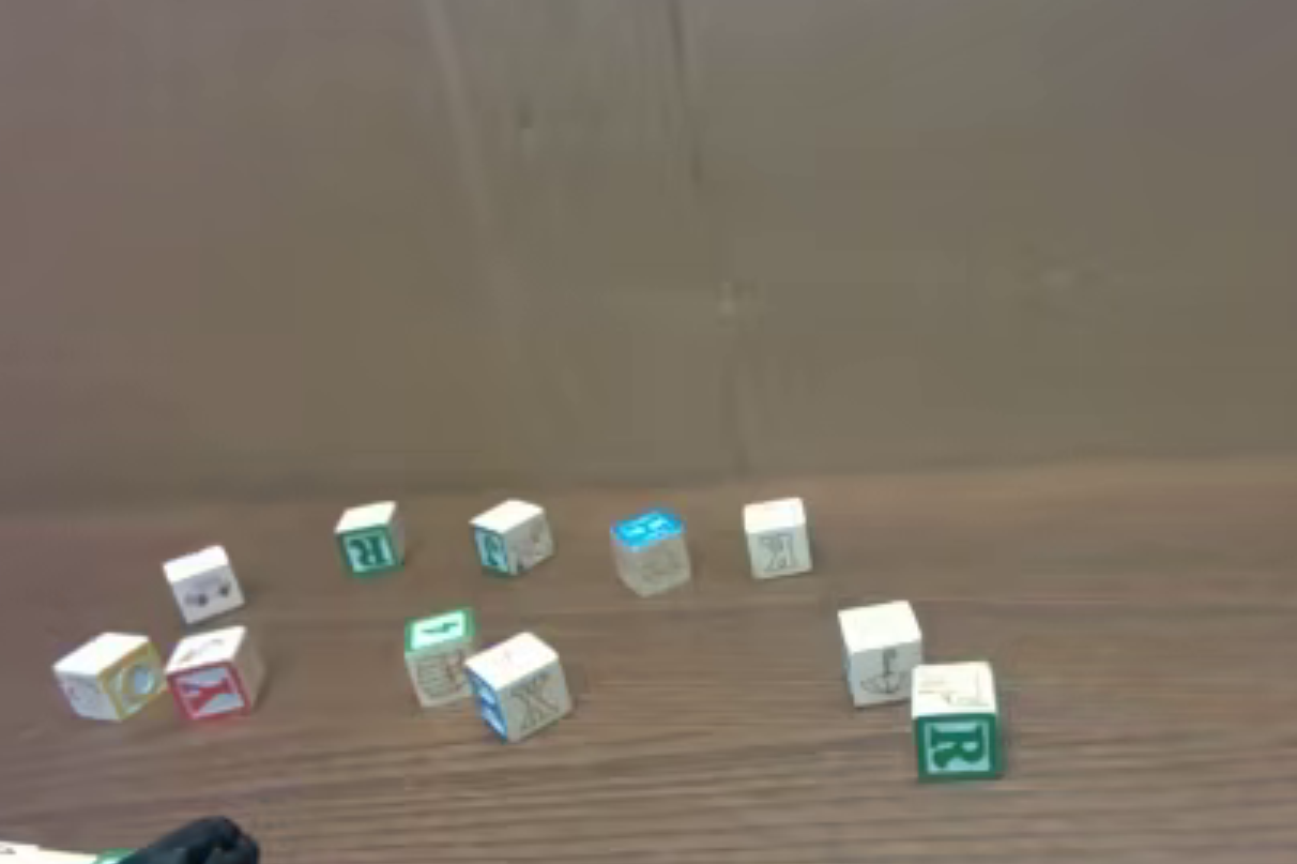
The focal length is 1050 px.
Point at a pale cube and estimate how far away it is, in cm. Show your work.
Position in the image: (518, 679)
Edges: (501, 643), (539, 731)
Span in the image = sqrt((539 - 501)^2 + (731 - 643)^2) = 96 px
True span ≈ 4.1 cm
Distance = focal length * true span / span in the image = 1050 * 4.1 / 96 = 44.8 cm
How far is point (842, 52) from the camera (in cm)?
54.3
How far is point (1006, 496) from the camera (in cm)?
59.0
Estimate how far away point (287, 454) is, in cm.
73.1
